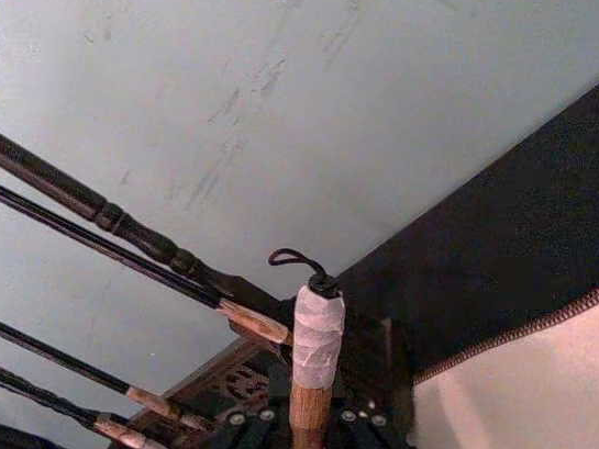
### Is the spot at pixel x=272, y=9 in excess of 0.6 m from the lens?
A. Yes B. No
B.

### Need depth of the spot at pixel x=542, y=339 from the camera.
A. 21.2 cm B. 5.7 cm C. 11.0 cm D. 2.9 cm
A.

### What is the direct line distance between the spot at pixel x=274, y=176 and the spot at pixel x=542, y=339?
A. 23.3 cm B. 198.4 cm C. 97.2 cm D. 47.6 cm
A.

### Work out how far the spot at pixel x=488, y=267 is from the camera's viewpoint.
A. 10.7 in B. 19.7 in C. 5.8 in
A.

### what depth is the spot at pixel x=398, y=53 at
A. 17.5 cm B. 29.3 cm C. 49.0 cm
B.

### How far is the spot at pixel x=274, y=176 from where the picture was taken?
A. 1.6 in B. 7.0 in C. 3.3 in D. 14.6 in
D.

